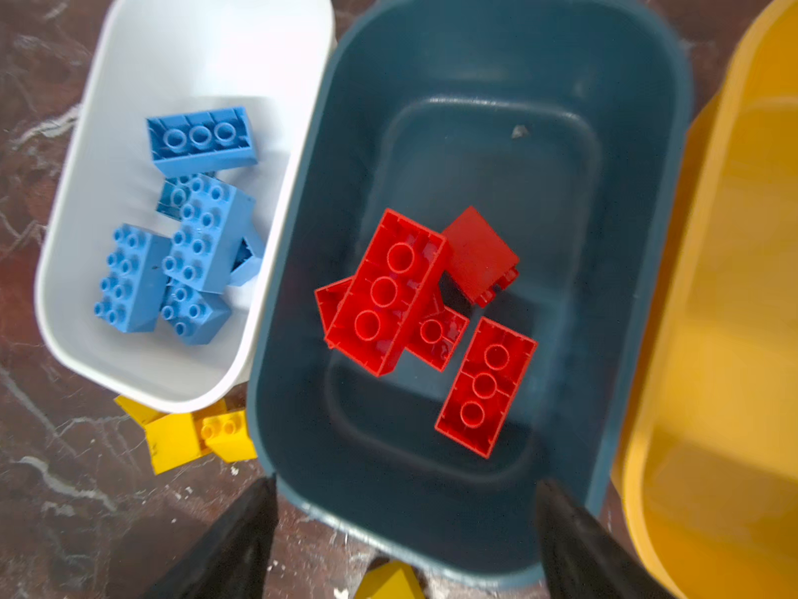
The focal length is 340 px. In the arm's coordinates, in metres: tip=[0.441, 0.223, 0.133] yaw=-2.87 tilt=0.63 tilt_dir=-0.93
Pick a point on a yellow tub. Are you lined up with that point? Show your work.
Yellow tub: pixel (753, 472)
Where the gripper would land if lowered vertically: (446, 420)
Offset right in the image ≈ 0.152 m
Offset up in the image ≈ -0.018 m
Image right, in the arm's axes = (cos(yaw), sin(yaw)) = (cos(-2.87), sin(-2.87)) = (-0.963, -0.268)
Image up, in the arm's axes = (-sin(yaw), cos(yaw)) = (0.268, -0.963)
Move = offset right · image right + offset up · image up = 0.152 · (-0.963, -0.268) + (-0.018) · (0.268, -0.963) = (-0.151, -0.023) m
New position = tip + move = (0.441, 0.223) + (-0.151, -0.023) = (0.290, 0.200) m
Distance to move = √((-0.151)² + (-0.023)²) = 0.153 m
Lined up (within 0.02 m)? 0.153 ≥ 0.02, so no
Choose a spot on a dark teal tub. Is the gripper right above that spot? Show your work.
Dark teal tub: pixel (514, 109)
Where the gripper would land if lowered vertically: (446, 420)
Offset right in the image ≈ 0.042 m
Offset up in the image ≈ 0.173 m
Image right, in the arm's axes = (cos(yaw), sin(yaw)) = (cos(-2.87), sin(-2.87)) = (-0.963, -0.268)
Image up, in the arm's axes = (-sin(yaw), cos(yaw)) = (0.268, -0.963)
Move = offset right · image right + offset up · image up = 0.042 · (-0.963, -0.268) + 0.173 · (0.268, -0.963) = (0.006, -0.178) m
New position = tip + move = (0.441, 0.223) + (0.006, -0.178) = (0.447, 0.045) m
Distance to move = √(0.006² + (-0.178)²) = 0.178 m
Lined up (within 0.02 m)? 0.178 ≥ 0.02, so no
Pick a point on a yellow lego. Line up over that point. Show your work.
Yellow lego: pixel (225, 435)
Where the gripper would land if lowered vertically: (446, 420)
Offset right in the image ≈ -0.138 m
Offset up in the image ≈ -0.015 m
Image right, in the arm's axes = (cos(yaw), sin(yaw)) = (cos(-2.87), sin(-2.87)) = (-0.963, -0.268)
Image up, in the arm's axes = (-sin(yaw), cos(yaw)) = (0.268, -0.963)
Move = offset right · image right + offset up · image up = -0.138 · (-0.963, -0.268) + (-0.015) · (0.268, -0.963) = (0.129, 0.051) m
New position = tip + move = (0.441, 0.223) + (0.129, 0.051) = (0.570, 0.274) m
Distance to move = √(0.129² + 0.051²) = 0.139 m
Lined up before the move (within 0.02 m)? 0.139 ≥ 0.02, so no
